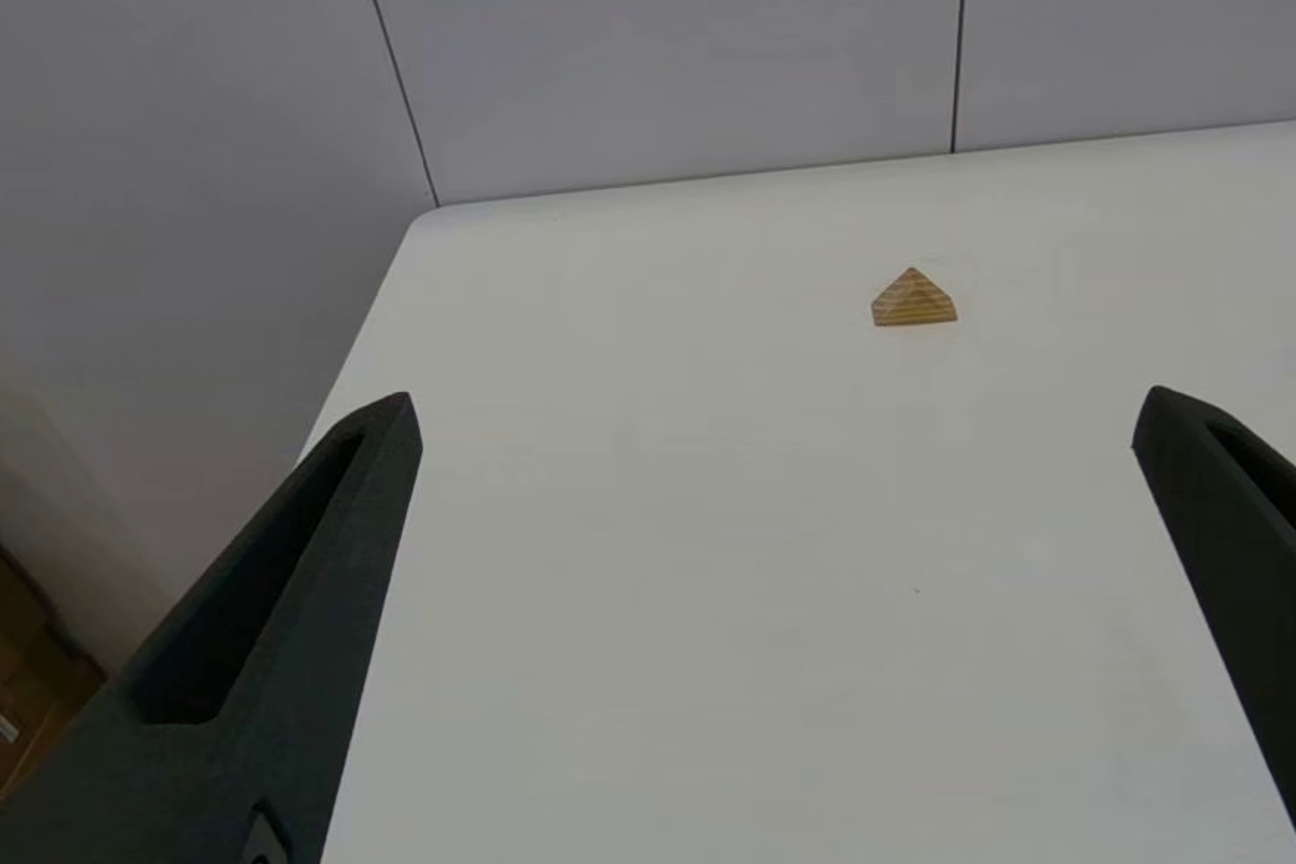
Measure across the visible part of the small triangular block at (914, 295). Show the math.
True size ≈ 4.1 cm
Opposite edges: (875, 299), (946, 293)
Apparent size = √((946 - 875)² + (299 - 293)²) = 71 px
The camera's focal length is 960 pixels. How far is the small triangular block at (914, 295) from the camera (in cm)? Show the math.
Distance from the camera = focal length × true size / apparent size = 960 × 4.1 / 71 = 55.4 cm
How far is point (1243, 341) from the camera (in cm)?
51.3
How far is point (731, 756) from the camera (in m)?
0.355
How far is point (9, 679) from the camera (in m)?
1.059
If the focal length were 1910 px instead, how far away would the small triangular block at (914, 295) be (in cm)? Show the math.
Distance from the camera = focal length × true size / apparent size = 1910 × 4.1 / 71 = 110.3 cm
